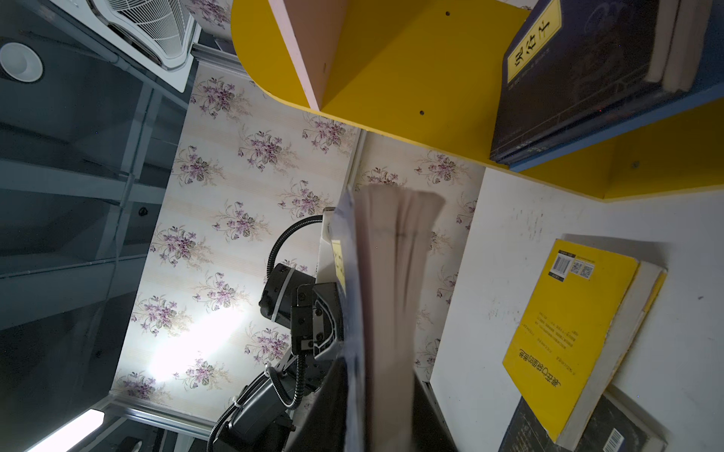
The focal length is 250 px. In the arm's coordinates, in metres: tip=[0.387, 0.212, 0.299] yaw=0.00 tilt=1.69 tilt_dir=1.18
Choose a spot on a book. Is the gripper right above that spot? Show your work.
Book: at (597, 287)
Where the gripper would land: right of the image
Gap right in the image ~ 0.050 m, ignoring height (the point only appears left of the landing spot because of the viewpoint)
Gap up in the image ~ 0.200 m
Image right, in the arm's axes = (cos(yaw), sin(yaw)) = (cos(0.00), sin(0.00)) = (1.000, 0.000)
Image up, in the arm's axes = (-sin(yaw), cos(yaw)) = (0.000, 1.000)
Move = gap right * image right + gap up * image up = 0.050 * (1.000, 0.000) + 0.200 * (0.000, 1.000) = (0.050, 0.200) m
Goal = tip + move = (0.387, 0.212) + (0.050, 0.200) = (0.437, 0.412) m
Distance to move = sqrt(0.050**2 + 0.200**2) = 0.206 m
Lined up (within 0.02 m)? 0.206 >= 0.02, so no
